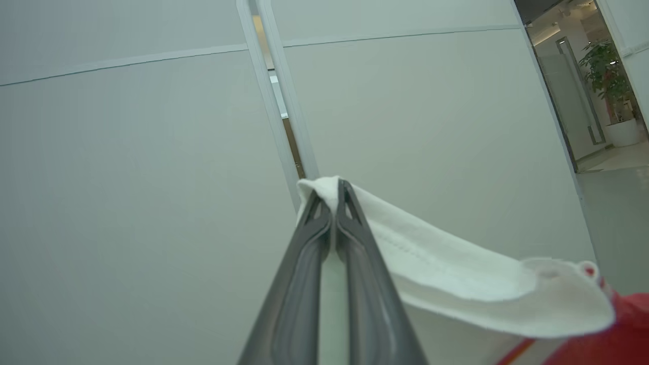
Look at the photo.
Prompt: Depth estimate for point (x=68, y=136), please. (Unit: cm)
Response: 47.9cm

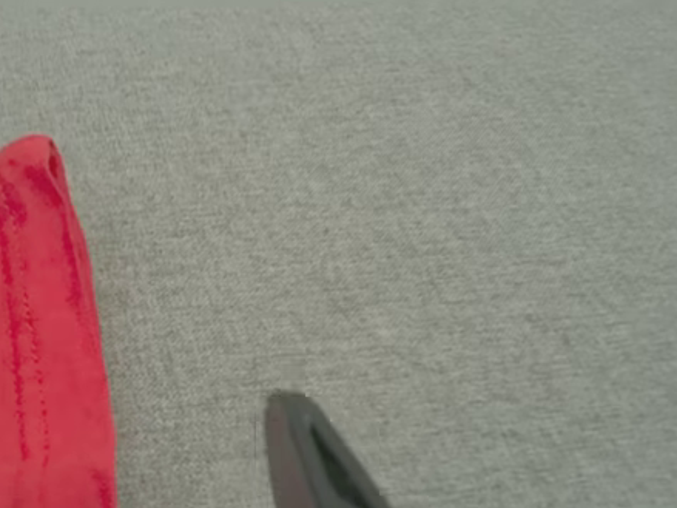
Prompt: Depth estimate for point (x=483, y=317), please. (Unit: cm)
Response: 18.3cm

